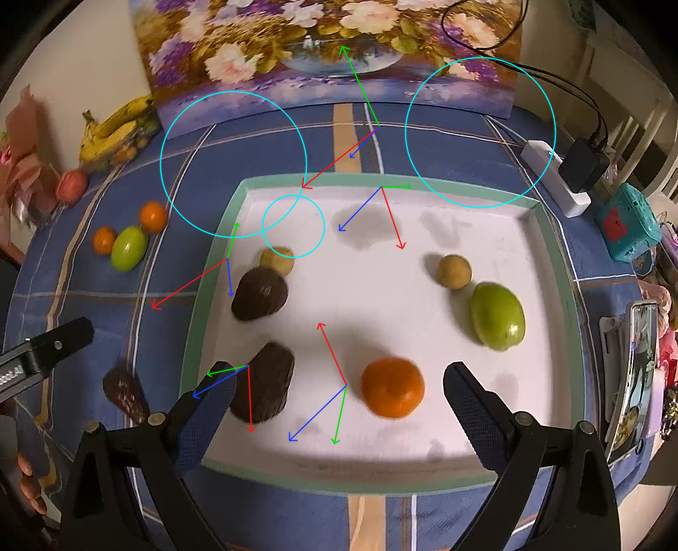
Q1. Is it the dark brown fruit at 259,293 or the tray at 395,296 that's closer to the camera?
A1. the dark brown fruit

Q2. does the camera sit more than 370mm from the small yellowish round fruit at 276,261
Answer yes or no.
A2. no

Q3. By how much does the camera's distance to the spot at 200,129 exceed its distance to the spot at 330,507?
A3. around 188mm

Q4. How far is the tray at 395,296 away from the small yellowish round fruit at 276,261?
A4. around 91mm

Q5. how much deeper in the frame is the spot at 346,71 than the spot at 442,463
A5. around 129mm

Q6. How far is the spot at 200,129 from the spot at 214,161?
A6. around 133mm

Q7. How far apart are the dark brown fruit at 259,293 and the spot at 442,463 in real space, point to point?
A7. around 171mm

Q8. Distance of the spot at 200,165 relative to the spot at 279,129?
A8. around 112mm

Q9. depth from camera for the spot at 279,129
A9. around 289mm

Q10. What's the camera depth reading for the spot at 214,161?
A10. around 270mm

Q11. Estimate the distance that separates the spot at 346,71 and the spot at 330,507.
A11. around 476mm

